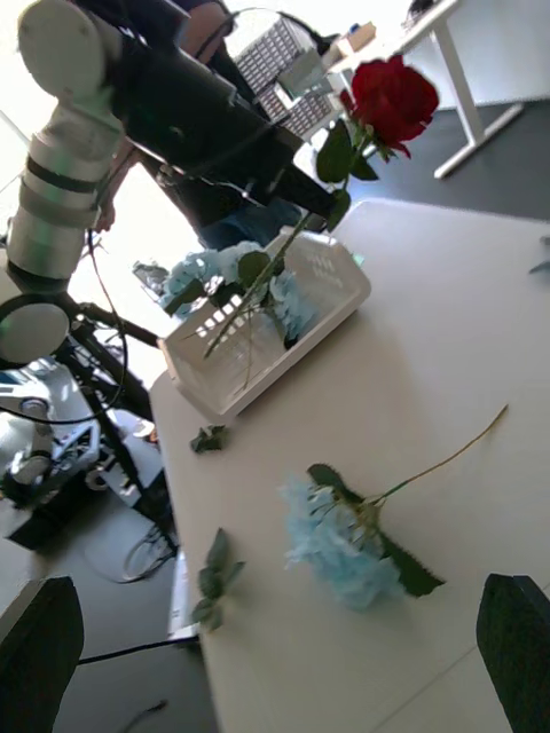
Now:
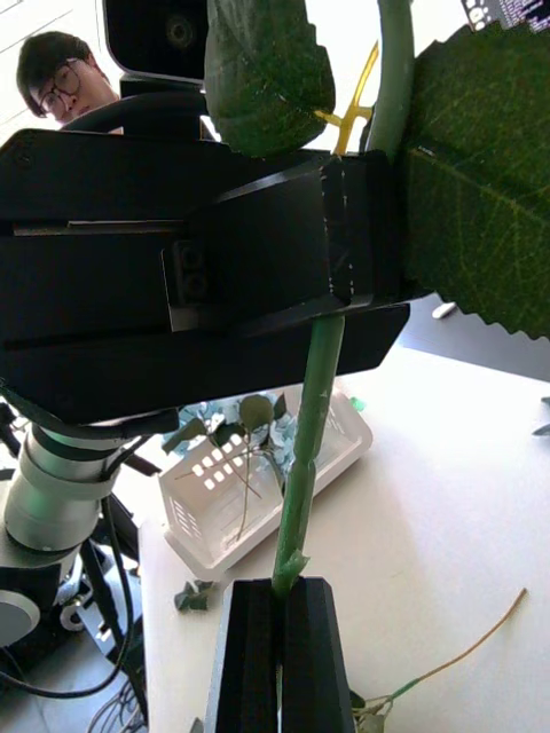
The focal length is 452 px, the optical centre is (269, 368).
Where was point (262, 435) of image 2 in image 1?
[262, 293]
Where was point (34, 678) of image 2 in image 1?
[72, 527]
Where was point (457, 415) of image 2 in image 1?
[455, 261]
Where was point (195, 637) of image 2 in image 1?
[212, 470]
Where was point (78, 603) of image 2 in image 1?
[100, 468]
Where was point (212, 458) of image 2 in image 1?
[214, 320]
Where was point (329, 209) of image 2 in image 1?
moved
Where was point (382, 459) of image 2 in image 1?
[380, 308]
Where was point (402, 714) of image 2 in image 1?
[395, 507]
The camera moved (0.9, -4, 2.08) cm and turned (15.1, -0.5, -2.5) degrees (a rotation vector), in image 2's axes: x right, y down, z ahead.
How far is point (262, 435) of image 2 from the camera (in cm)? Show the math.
Same point in image 1: (262, 293)
Lens distortion: small
With the camera's turn undone = (262, 293) rotated by (-15.1, 0.5, 2.5) degrees = (267, 413)
Disparity in y = 413 - 435 = -22 px
Pixels from centre = 413 - 368 = 45 px
Depth = (focal length * move down - pixels from centre * move ahead) / disparity = (452 * (-4) - 45 * 2.08) / (-22) = (-1808 - 93.6) / (-22) = -1901.6 / (-22) = 86.4 cm
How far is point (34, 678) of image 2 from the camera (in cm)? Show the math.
Same point in image 1: (72, 527)
Lens distortion: too large to triangulate
Estimated depth ~ 209.0 cm
